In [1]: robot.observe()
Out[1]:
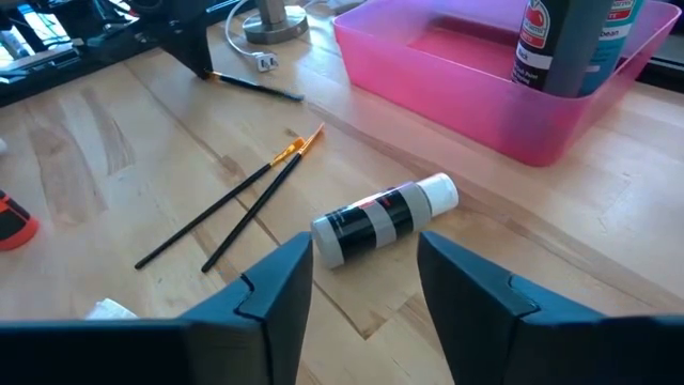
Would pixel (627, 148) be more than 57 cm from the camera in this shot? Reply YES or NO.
NO.
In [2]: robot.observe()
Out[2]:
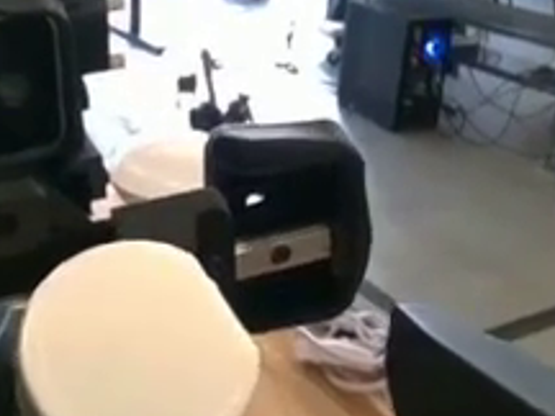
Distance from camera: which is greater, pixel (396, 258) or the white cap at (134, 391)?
Pixel (396, 258).
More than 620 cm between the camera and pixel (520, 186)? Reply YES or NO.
NO.
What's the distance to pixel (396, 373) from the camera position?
11.3 cm.
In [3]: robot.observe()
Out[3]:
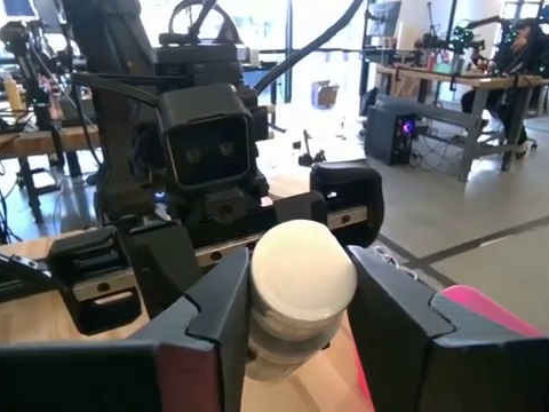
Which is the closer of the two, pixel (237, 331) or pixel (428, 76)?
Pixel (237, 331).
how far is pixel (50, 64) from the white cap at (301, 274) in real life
169.1 cm.
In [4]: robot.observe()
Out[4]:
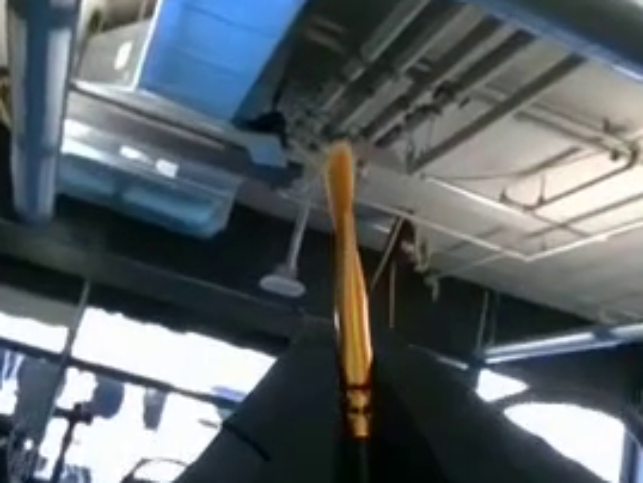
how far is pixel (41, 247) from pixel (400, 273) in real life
203.1 cm.
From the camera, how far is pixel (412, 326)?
458.2 cm.
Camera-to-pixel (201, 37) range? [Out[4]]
256.9 cm.
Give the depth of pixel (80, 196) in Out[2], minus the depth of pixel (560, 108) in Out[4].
-290.6 cm.
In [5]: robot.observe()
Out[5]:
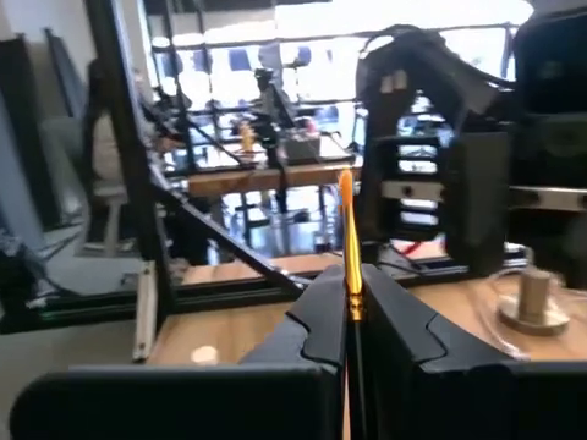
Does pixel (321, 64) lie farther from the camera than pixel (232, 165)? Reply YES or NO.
YES.
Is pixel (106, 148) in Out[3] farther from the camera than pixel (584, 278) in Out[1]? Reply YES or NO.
YES.
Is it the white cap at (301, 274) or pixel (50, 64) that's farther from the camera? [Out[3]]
Pixel (50, 64).
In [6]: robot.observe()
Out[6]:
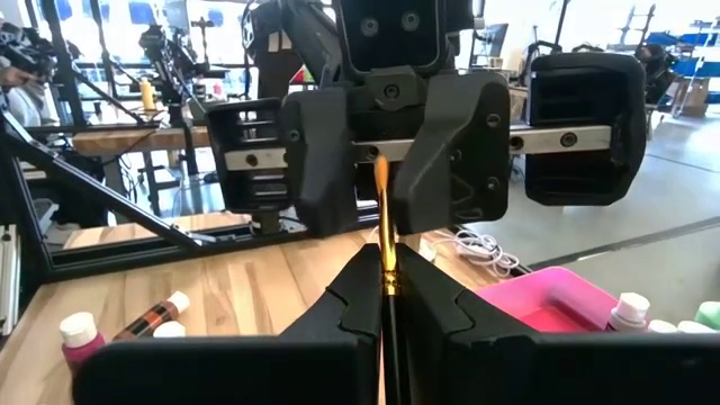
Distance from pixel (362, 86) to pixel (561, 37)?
460.1 cm.
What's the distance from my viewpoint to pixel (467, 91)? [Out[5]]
33.4 cm.
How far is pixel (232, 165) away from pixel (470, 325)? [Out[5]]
144.7 cm.
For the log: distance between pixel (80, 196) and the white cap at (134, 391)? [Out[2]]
12.9 cm.
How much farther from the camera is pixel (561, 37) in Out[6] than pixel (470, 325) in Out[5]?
328.4 cm.
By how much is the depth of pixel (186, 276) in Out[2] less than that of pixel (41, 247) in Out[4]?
399.0 cm.
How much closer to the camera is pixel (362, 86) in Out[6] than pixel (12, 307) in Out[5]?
52.2 cm.
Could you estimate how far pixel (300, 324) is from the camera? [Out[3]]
8.8 cm.
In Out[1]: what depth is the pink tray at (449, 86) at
28.4 cm.
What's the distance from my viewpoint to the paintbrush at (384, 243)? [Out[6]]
10.1 cm.
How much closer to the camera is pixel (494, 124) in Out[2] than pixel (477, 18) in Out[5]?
68.6 cm.
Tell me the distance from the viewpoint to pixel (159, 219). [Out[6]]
60.9 cm.
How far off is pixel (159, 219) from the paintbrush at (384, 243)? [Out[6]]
61.2 cm.
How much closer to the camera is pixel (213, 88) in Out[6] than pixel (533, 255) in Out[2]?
86.9 cm.
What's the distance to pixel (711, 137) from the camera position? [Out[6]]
489.2 cm.
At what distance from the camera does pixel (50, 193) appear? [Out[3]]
271.5 cm.
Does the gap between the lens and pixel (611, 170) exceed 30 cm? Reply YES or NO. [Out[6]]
NO.
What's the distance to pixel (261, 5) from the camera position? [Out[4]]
235.9 cm.
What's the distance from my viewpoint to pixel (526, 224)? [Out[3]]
253.2 cm.
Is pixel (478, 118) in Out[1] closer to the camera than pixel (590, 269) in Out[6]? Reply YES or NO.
YES.
